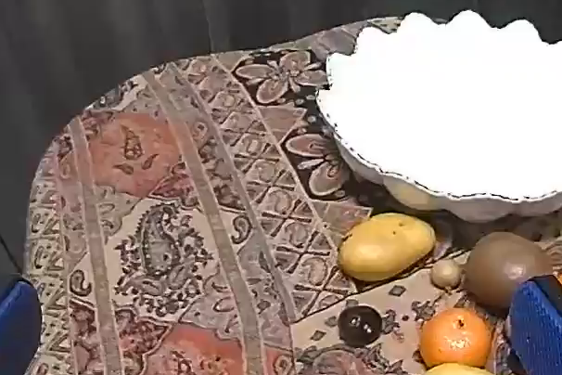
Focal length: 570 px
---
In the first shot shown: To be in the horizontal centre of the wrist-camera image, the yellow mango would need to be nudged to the left.
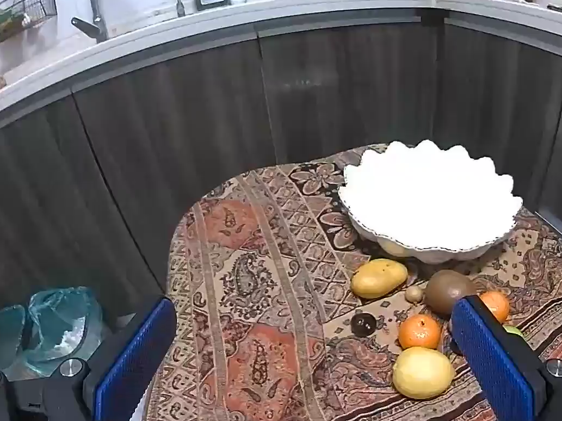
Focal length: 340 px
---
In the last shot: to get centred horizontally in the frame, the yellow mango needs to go left.
